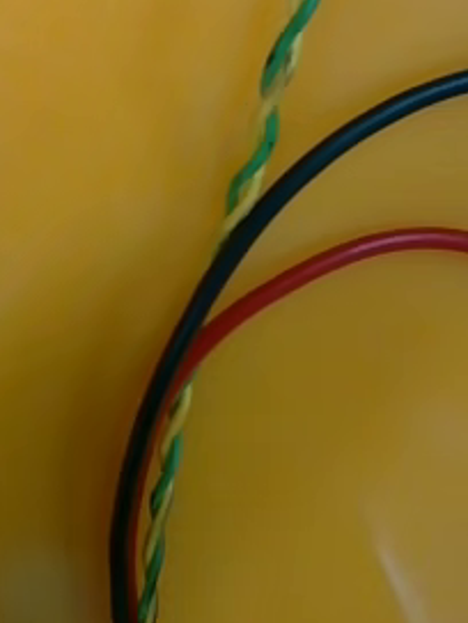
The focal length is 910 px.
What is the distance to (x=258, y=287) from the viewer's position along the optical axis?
0.274 feet

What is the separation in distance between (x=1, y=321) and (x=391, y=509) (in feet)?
0.147

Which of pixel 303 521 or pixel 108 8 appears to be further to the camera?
pixel 303 521

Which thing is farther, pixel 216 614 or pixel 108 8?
pixel 216 614

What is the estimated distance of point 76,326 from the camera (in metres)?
0.083

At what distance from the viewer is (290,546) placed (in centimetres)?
9.7

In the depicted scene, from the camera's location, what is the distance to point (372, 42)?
7.6 centimetres

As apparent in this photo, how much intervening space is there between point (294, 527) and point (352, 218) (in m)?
0.034

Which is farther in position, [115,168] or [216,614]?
[216,614]

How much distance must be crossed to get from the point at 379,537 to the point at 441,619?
0.015 metres

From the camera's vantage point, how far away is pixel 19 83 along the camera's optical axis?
0.073 metres

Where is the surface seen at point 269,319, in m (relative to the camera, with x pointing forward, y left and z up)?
(0.085, -0.003, -0.001)

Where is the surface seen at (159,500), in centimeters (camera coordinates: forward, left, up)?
(9.0, 0.8, -1.9)

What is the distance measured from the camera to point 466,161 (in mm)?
81

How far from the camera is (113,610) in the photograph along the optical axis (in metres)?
0.093

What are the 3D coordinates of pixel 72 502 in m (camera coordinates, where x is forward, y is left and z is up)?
(0.091, 0.016, -0.020)

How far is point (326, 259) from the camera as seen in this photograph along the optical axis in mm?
83

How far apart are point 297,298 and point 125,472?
0.077 ft

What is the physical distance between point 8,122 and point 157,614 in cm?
5.4

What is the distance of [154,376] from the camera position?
0.275 ft
